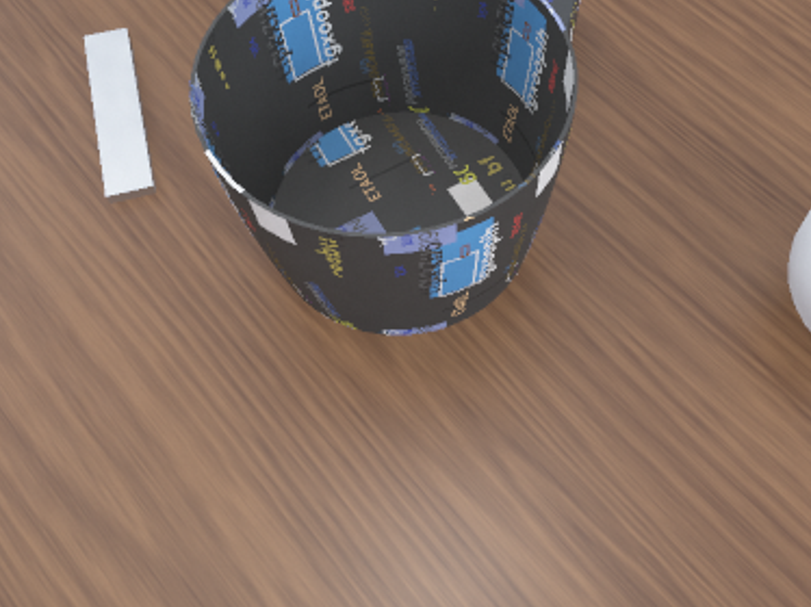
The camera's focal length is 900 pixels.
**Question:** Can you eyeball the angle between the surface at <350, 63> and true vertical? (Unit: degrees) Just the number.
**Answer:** 8

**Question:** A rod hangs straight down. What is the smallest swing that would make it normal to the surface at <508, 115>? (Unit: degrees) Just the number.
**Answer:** 81

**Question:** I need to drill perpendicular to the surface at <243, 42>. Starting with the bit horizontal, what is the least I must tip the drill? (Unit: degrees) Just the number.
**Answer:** 4

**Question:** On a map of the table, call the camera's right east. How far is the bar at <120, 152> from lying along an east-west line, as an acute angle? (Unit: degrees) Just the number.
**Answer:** 76

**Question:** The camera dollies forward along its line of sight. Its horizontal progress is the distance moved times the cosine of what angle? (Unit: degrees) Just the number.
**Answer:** 62

